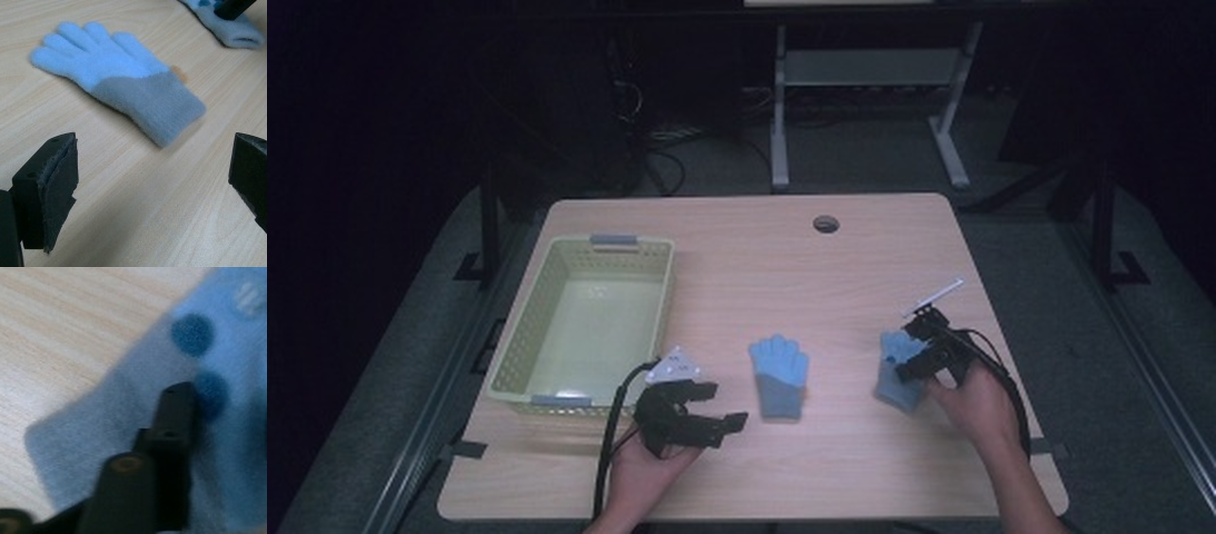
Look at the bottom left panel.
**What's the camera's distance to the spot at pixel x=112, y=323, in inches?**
The spot at pixel x=112, y=323 appears at a camera distance of 4.7 in.

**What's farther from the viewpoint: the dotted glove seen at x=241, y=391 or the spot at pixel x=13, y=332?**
Of the pair the dotted glove seen at x=241, y=391 and the spot at pixel x=13, y=332, the one farther out is the spot at pixel x=13, y=332.

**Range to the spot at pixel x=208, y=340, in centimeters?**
Looking through the camera, the spot at pixel x=208, y=340 is about 9.7 cm away.

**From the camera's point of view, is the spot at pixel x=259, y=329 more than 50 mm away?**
Yes.

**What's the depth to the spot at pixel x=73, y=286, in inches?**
From the viewpoint of this photo, the spot at pixel x=73, y=286 is 4.9 in away.

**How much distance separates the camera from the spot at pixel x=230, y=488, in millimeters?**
The distance from the camera to the spot at pixel x=230, y=488 is 88 mm.

